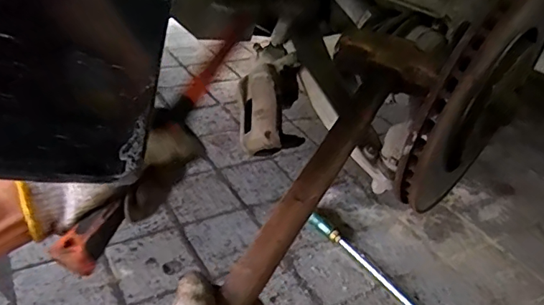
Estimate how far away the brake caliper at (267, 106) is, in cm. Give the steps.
Edge pixels: (259, 43), (265, 156)
Real size ≈ 15.8 cm
Apparent size = sqrt((265 - 259)^2 + (156 - 43)^2) = 113 px
Focal length ≈ 480 px
Distance = focal length * real size / apparent size = 480 * 15.8 / 113 = 67.1 cm
